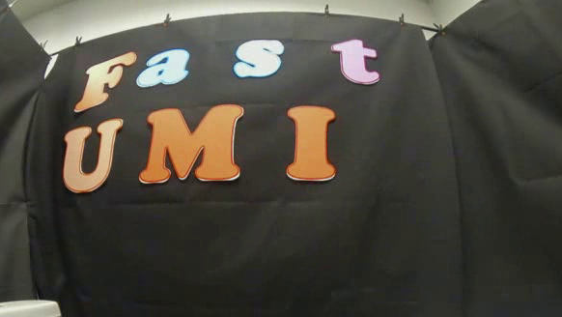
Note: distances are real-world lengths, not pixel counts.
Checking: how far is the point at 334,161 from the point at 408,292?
0.650 metres

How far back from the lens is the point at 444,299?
0.974 metres

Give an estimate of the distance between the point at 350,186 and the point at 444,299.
0.647 metres

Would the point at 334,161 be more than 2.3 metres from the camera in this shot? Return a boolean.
False

